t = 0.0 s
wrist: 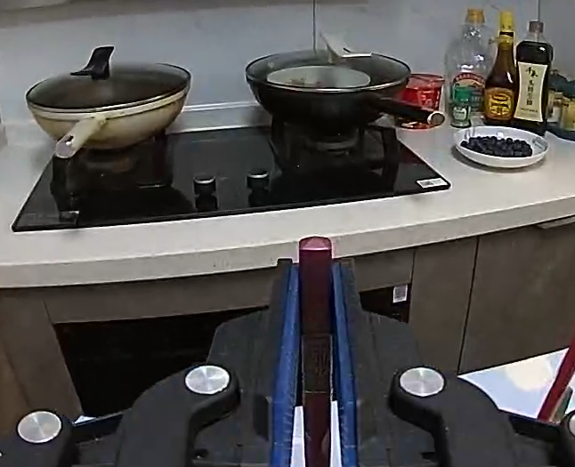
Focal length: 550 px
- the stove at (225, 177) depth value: 1.012 m.
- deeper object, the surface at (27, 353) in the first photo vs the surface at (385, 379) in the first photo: The surface at (27, 353) in the first photo.
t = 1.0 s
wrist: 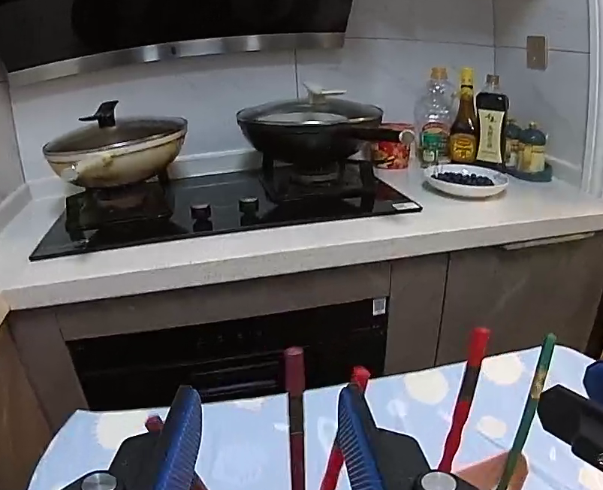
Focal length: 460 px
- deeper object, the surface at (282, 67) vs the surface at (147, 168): The surface at (282, 67).
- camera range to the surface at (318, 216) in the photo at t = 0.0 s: 0.878 m.
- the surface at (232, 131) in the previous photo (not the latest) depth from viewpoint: 1.251 m.
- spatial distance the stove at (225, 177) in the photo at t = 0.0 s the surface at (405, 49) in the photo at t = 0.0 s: 0.636 m.
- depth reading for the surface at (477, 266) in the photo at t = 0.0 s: 0.935 m.
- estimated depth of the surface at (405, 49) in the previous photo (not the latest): 1.323 m.
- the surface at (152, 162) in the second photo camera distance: 0.884 m.
